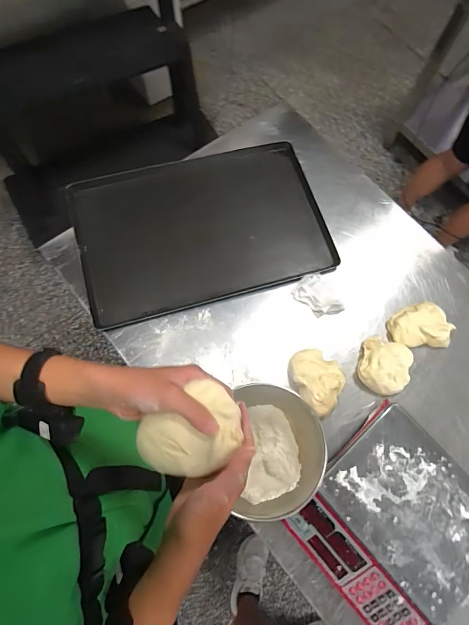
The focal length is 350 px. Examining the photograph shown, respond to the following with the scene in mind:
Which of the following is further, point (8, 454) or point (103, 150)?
point (103, 150)

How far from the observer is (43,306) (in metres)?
1.547

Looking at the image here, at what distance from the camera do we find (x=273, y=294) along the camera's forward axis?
2.735ft

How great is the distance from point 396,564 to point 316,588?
0.556 feet

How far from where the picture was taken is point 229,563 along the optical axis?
127.2cm

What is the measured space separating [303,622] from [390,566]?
94.5 centimetres

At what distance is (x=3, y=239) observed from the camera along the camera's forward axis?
162.2 centimetres

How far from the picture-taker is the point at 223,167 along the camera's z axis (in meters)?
0.904

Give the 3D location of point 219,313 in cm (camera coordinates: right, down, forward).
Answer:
(-3.2, 0.3, 80.7)

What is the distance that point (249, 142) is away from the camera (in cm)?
96.2

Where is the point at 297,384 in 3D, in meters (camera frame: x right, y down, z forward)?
(0.135, 0.153, 0.734)

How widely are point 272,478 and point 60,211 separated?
4.619 feet

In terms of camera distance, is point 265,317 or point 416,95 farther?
point 416,95

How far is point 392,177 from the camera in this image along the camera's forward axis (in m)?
1.813

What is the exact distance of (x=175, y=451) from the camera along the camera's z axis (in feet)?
1.177

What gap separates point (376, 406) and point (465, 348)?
27.3 cm

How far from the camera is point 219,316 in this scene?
805 mm

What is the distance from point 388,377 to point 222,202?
0.560m

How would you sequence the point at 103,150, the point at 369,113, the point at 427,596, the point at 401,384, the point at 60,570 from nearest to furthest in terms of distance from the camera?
the point at 60,570, the point at 427,596, the point at 401,384, the point at 103,150, the point at 369,113

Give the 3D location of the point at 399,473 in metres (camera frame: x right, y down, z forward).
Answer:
(0.297, 0.290, 0.607)

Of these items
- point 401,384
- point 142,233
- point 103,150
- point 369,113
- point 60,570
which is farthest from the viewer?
point 369,113

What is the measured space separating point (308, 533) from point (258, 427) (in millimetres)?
208

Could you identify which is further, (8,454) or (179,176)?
(179,176)
